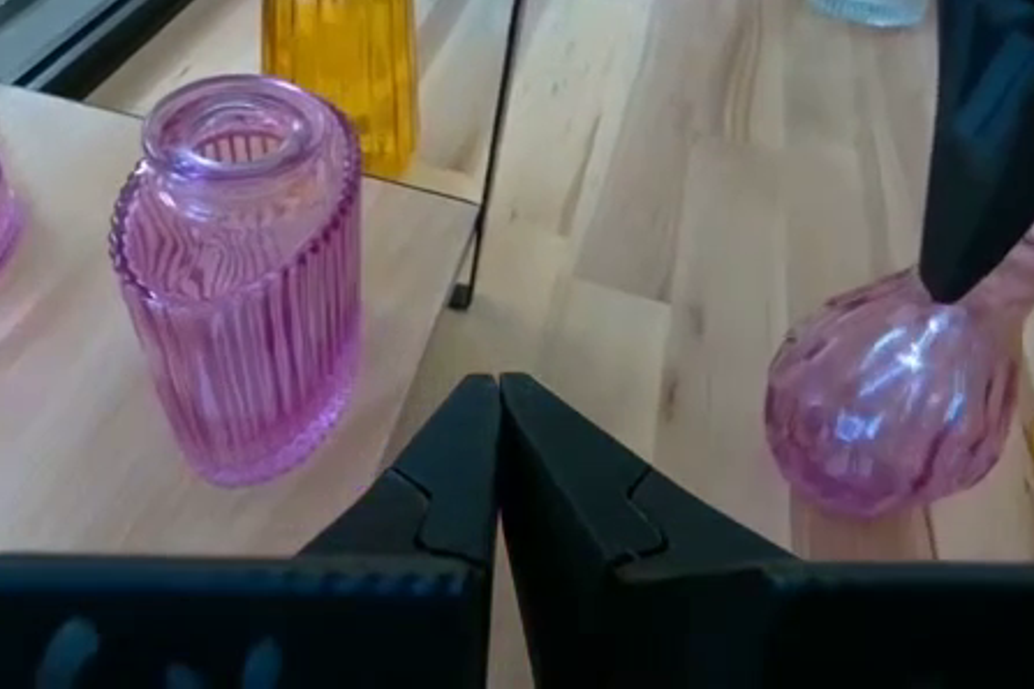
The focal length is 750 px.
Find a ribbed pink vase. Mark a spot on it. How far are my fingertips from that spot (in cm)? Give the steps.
Where the fingertips would meet: pixel (504, 410), depth ≈ 11.0 cm
Ribbed pink vase: pixel (241, 285), depth ≈ 13.5 cm
Forward = object depth - fingertip depth = 13.5 - 11.0 = 2.5 cm
Right of the fingertips ≈ -4.5 cm
Down from the fingertips ≈ -1.8 cm
Straight-line distance = sqrt(forward^2 + right^2 + down^2) = sqrt(2.5^2 + (-4.5)^2 + (-1.8)^2) = 5.5 cm
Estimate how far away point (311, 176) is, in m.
0.146
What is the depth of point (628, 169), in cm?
34.0
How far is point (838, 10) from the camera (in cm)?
44.9
